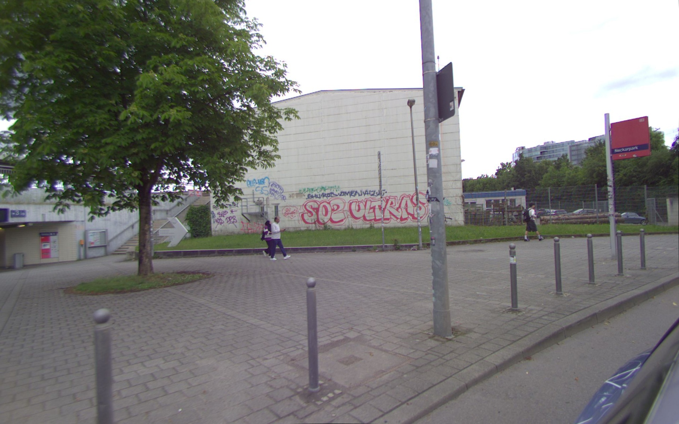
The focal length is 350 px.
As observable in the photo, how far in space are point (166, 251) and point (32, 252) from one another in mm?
10587

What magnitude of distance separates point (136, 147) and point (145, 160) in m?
1.02

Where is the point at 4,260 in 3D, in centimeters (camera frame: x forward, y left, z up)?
(2124, 2000, -305)

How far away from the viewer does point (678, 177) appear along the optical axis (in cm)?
4301

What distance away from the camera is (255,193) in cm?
2595

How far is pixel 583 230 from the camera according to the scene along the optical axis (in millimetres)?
17699

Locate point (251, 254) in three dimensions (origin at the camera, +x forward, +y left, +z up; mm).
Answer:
(16926, 4012, -2166)

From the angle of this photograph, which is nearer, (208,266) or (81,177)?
(81,177)

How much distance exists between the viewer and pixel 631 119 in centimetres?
942

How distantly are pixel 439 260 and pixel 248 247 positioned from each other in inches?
399

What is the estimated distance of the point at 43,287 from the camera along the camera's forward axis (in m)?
10.3

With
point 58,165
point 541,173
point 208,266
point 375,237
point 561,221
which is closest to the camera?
point 58,165

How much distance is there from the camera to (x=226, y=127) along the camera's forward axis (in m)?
10.1

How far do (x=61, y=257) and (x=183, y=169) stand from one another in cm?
1755

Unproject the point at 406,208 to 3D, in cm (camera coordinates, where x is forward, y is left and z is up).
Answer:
(2326, -474, -6)

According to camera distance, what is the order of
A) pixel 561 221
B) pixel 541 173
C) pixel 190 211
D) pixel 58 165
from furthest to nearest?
1. pixel 541 173
2. pixel 190 211
3. pixel 561 221
4. pixel 58 165

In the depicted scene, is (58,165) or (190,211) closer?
(58,165)

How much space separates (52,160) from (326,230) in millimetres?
15362

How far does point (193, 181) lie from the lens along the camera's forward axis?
38.1ft

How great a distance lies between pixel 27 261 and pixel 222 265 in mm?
16992

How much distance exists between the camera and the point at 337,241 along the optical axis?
55.5 feet

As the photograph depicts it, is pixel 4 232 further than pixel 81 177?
Yes

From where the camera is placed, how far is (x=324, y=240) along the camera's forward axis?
56.9 ft
